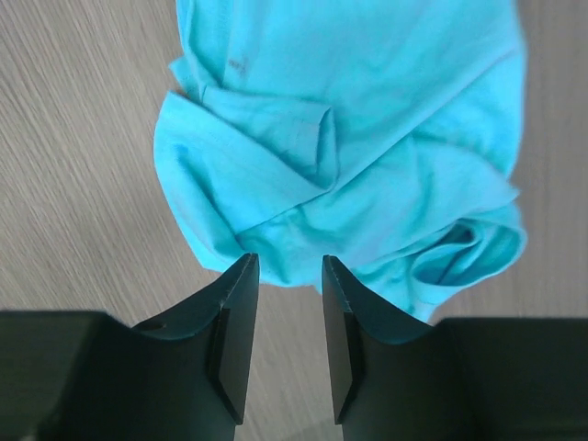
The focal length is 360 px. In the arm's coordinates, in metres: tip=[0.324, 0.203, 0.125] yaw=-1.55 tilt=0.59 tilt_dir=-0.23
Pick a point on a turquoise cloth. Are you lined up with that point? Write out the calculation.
Turquoise cloth: at (345, 129)
Going straight down, the gripper lands at: (268, 207)
Offset right in the picture ≈ 0.048 m
Offset up in the picture ≈ 0.049 m
Picture right, in the arm's axes = (cos(yaw), sin(yaw)) = (cos(-1.55), sin(-1.55)) = (0.021, -1.000)
Picture up, in the arm's axes = (-sin(yaw), cos(yaw)) = (1.000, 0.021)
Move = offset right × picture right + offset up × picture up = 0.048 × (0.021, -1.000) + 0.049 × (1.000, 0.021) = (0.050, -0.047) m
Goal = tip + move = (0.324, 0.203) + (0.050, -0.047) = (0.374, 0.156) m
Distance to move = √(0.050² + (-0.047)²) = 0.069 m
Lined up (within 0.02 m)? 0.069 ≥ 0.02, so no
